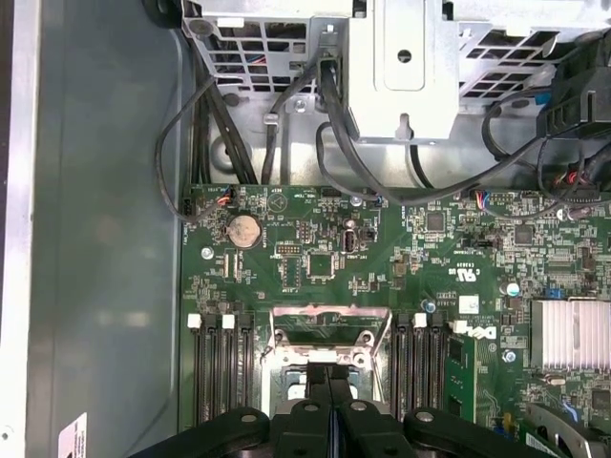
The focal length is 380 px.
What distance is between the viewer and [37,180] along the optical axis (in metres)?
0.095

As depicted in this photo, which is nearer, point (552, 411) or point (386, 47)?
point (386, 47)

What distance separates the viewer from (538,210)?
24.6 centimetres

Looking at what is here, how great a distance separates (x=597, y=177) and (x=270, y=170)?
0.718ft

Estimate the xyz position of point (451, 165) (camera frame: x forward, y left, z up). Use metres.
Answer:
(0.258, -0.101, 0.046)

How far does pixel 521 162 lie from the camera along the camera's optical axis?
0.239 m

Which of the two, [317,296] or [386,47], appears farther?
[317,296]

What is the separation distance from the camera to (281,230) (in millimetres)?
242

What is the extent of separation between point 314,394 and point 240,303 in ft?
0.397

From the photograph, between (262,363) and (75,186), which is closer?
(75,186)

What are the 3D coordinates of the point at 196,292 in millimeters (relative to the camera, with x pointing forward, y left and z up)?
(240, 68, -38)

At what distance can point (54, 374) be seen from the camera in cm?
11.4

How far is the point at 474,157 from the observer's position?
259 millimetres

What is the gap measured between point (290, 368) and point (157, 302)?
9.0 cm

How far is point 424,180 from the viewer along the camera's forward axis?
24.7cm

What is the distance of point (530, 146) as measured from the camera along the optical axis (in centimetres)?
22.5

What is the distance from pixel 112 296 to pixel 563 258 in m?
0.264

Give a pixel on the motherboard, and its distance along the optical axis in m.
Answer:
(382, 259), 0.243 m
